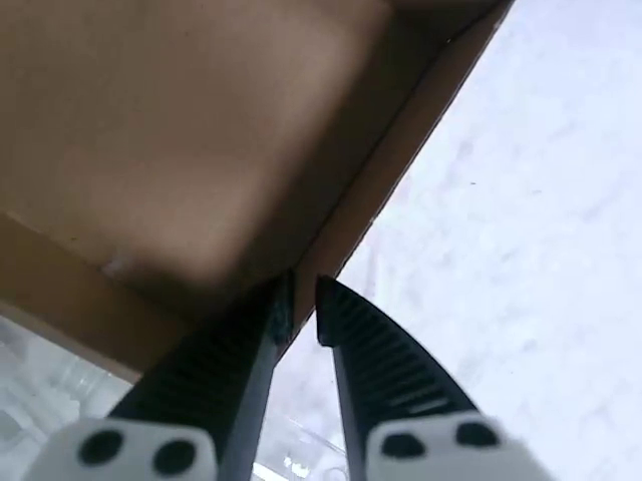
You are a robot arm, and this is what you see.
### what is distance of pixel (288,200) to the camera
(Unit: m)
0.175

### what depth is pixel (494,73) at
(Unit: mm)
183

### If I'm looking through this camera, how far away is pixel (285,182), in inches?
6.9

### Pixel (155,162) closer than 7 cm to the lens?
no

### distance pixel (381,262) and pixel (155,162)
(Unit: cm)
9.4

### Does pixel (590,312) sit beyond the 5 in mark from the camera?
yes

